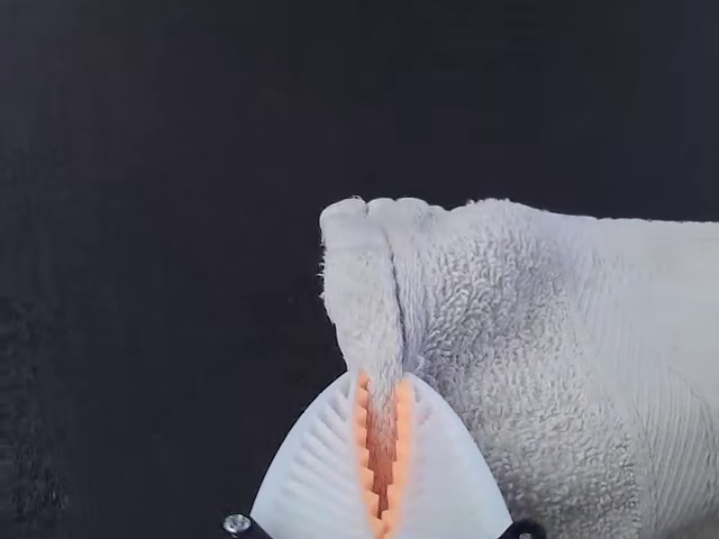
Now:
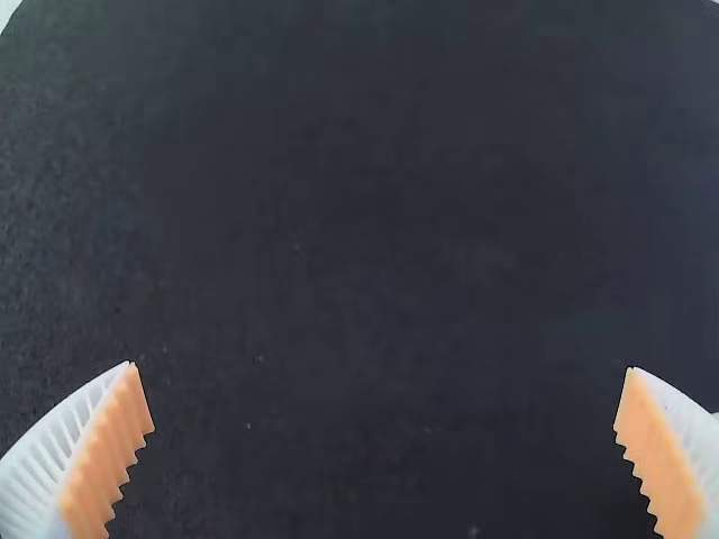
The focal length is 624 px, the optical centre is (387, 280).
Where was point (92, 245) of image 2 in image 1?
[43, 71]
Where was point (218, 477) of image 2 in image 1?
[176, 288]
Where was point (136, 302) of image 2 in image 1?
[86, 113]
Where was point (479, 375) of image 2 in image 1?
[491, 144]
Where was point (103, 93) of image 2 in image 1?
out of view
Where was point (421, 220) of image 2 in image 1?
out of view
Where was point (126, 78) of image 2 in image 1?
out of view
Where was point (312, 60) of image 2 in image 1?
out of view
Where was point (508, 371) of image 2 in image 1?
[526, 139]
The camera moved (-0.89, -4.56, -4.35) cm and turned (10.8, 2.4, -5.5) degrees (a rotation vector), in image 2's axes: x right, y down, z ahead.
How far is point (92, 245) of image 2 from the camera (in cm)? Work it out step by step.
Match in image 1: (43, 71)
Lens distortion: too large to triangulate
Depth by eye ≈ 25.9 cm
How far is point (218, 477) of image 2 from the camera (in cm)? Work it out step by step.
Match in image 1: (176, 288)
Lens distortion: too large to triangulate
Depth by eye ≈ 21.7 cm
